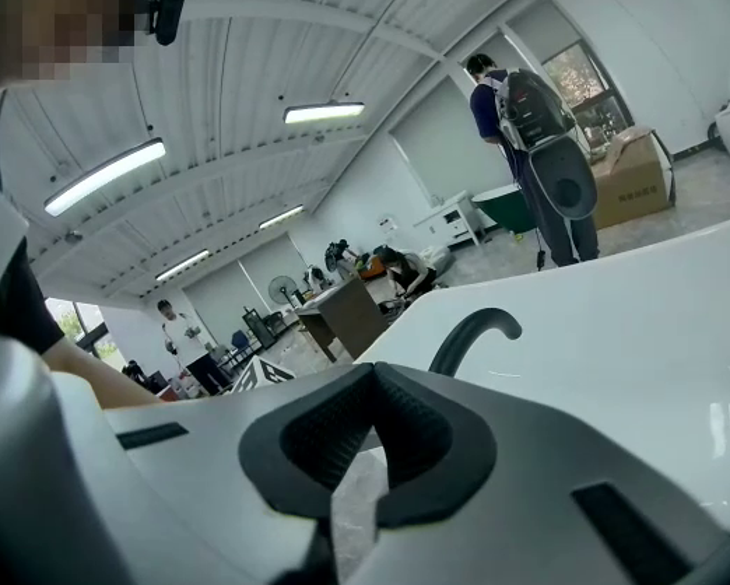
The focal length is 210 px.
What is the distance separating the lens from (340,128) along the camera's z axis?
2.987m

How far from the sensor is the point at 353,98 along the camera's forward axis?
2336mm

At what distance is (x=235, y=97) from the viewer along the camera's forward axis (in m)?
1.383

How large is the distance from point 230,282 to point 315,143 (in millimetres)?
3546

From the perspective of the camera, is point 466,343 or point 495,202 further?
point 495,202

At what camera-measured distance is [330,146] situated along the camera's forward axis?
3422 millimetres

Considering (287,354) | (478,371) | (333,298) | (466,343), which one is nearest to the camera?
(466,343)

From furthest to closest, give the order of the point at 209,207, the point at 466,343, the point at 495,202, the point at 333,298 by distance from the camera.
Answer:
the point at 209,207
the point at 495,202
the point at 333,298
the point at 466,343

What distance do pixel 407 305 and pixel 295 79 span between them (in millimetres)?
2851

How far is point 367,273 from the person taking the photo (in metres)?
4.876

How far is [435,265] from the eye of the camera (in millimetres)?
2813

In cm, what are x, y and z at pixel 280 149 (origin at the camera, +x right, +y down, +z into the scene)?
(-123.3, -198.5, 249.1)

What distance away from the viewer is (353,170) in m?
4.294

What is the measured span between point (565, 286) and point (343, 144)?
14.412 ft

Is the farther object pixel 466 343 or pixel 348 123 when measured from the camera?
pixel 348 123

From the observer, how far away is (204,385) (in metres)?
2.846

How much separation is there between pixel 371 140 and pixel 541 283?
4221 mm

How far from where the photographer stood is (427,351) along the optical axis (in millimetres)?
973

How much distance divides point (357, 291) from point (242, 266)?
12.186 feet

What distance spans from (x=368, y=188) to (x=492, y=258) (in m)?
3.169

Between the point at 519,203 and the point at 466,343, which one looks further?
the point at 519,203

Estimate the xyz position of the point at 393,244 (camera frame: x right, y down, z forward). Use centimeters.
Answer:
(66.2, -111.3, 476.5)

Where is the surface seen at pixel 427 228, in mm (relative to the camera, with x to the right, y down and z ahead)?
(1075, -1091, 3440)
